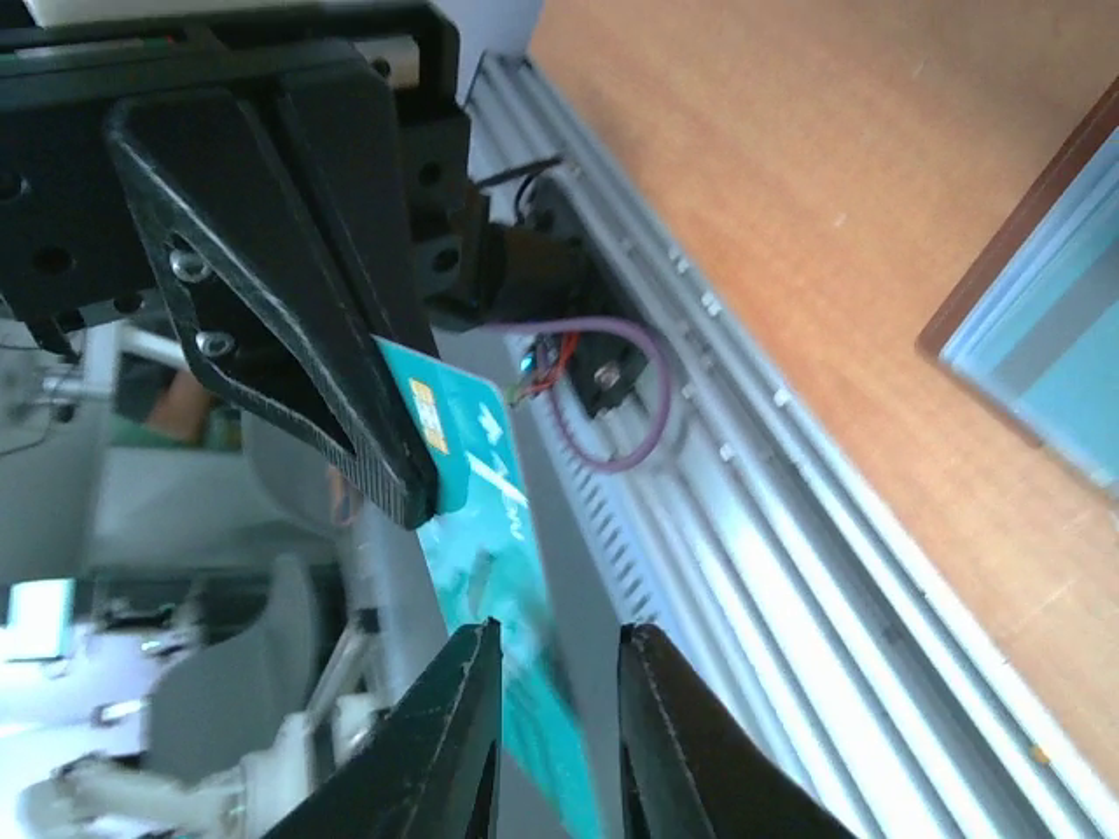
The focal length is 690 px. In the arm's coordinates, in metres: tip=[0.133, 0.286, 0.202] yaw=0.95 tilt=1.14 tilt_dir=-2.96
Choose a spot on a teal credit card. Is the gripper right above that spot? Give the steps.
Teal credit card: at (479, 546)
Where the gripper would land: (558, 658)
Error right in the picture ≈ -0.012 m
Error up in the picture ≈ 0.016 m
Picture right, in the arm's axes = (cos(yaw), sin(yaw)) = (cos(0.95), sin(0.95)) = (0.582, 0.813)
Picture up, in the arm's axes = (-sin(yaw), cos(yaw)) = (-0.813, 0.582)
Move = error right × picture right + error up × picture up = -0.012 × (0.582, 0.813) + 0.016 × (-0.813, 0.582) = (-0.020, 0.000) m
Target = tip + move = (0.133, 0.286) + (-0.020, 0.000) = (0.113, 0.286) m
Distance to move = √((-0.020)² + 0.000²) = 0.02000 m
Lined up (within 0.02 m)? 0.02000 ≥ 0.02, so no
